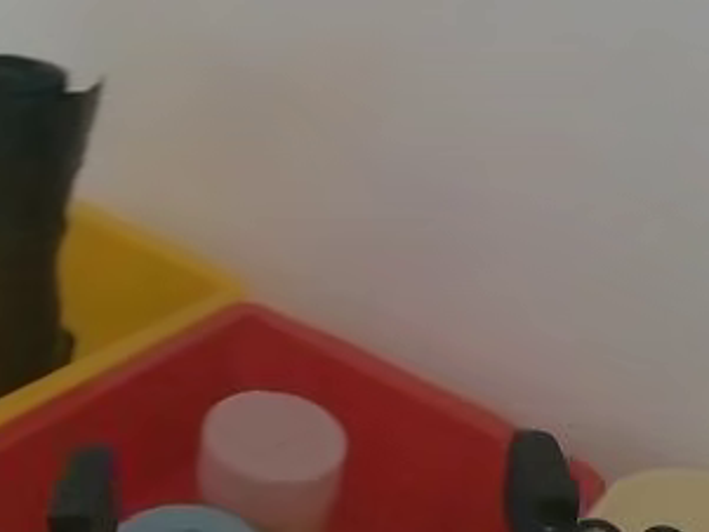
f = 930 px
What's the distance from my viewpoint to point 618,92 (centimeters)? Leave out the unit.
35.5
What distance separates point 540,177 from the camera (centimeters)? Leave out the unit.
38.2
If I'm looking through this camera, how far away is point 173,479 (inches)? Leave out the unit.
15.6
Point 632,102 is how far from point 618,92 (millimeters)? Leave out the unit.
6
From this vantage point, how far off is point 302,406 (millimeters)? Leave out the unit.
330
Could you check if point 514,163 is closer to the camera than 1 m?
yes
